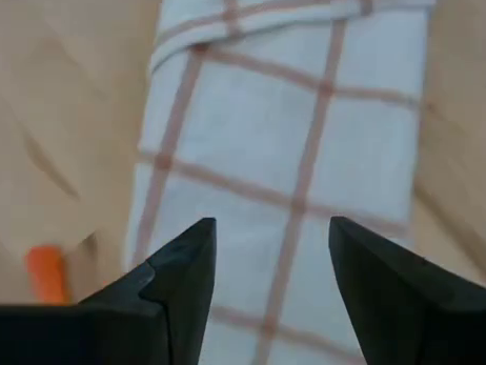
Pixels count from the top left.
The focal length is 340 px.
tool-frame planar fingertip move to the towel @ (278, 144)	Right by 1 cm; up by 1 cm
the towel range from camera	17 cm
